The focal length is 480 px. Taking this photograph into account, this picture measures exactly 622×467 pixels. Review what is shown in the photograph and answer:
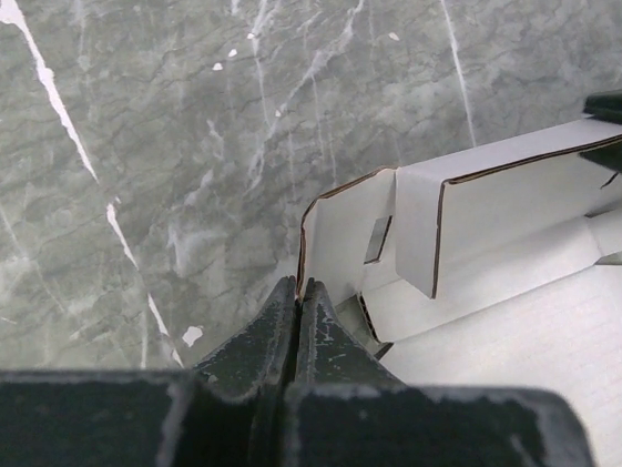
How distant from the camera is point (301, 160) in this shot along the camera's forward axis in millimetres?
218

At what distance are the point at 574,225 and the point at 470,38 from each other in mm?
115

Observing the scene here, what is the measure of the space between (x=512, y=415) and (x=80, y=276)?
0.610ft

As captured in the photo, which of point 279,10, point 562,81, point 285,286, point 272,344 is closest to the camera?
point 272,344

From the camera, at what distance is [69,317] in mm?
182

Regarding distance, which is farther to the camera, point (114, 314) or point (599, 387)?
point (599, 387)

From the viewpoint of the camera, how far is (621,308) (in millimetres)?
225

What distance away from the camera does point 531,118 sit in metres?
0.251

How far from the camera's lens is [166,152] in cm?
20.7

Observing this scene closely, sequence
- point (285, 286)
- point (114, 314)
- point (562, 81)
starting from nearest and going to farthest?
point (285, 286) → point (114, 314) → point (562, 81)

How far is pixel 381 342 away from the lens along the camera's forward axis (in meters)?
0.200

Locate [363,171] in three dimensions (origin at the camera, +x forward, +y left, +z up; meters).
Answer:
(0.223, -0.024, 0.029)

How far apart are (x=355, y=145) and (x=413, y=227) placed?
89 millimetres

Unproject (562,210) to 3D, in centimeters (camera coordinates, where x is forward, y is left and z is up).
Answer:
(20.6, -11.1, 1.0)

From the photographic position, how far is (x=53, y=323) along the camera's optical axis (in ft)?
0.593

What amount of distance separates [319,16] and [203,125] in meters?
0.087

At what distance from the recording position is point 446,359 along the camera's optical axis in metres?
0.203

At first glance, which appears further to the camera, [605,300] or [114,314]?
[605,300]

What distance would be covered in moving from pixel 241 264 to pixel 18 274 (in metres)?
0.084

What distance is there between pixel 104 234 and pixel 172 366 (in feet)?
0.194

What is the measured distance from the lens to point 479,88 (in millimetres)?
250

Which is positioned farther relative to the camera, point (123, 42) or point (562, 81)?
point (562, 81)

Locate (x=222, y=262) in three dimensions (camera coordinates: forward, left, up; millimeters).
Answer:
(199, 36, -12)
